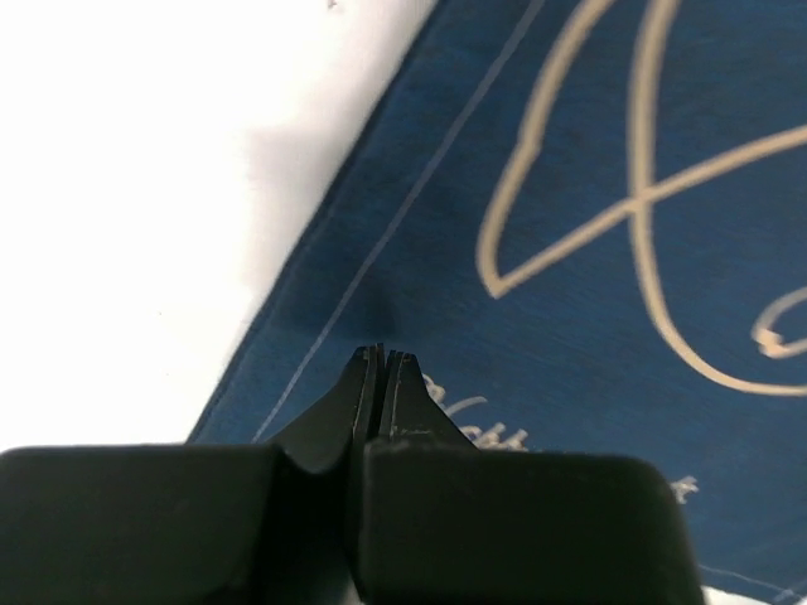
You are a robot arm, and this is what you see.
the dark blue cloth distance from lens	169 mm
